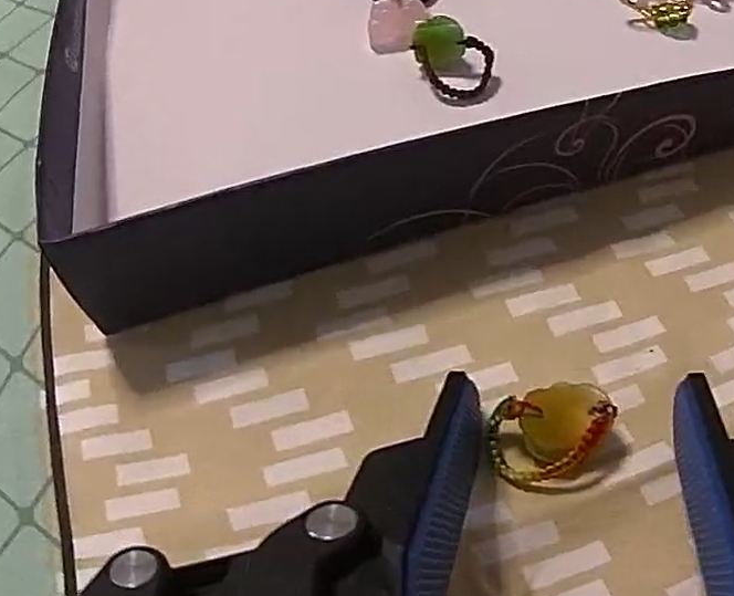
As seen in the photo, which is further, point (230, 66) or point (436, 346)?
point (230, 66)

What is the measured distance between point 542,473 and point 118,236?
9.0 centimetres

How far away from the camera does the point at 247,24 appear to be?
205 mm

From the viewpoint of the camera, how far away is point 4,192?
0.175 metres

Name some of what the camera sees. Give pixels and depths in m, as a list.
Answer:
- yellow pendant (559,435): 0.119 m

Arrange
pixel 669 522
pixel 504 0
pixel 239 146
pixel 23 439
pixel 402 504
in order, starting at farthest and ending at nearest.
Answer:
pixel 504 0 → pixel 239 146 → pixel 23 439 → pixel 669 522 → pixel 402 504

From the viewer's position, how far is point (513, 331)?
140 mm

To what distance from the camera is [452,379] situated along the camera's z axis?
0.124 meters

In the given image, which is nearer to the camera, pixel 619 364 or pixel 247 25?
pixel 619 364

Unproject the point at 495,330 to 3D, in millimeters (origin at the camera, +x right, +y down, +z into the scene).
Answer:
(27, 7, 141)

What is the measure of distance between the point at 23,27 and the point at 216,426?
7.22 inches

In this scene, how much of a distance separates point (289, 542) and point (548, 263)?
0.091 metres

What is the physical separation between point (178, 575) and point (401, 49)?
157 millimetres

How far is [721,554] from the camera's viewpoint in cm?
7.2

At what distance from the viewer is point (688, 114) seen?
0.472 feet

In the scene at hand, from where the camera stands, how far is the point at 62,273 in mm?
129

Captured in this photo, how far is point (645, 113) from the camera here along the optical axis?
13.9 cm

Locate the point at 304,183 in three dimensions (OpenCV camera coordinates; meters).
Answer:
(-0.012, -0.021, 0.129)
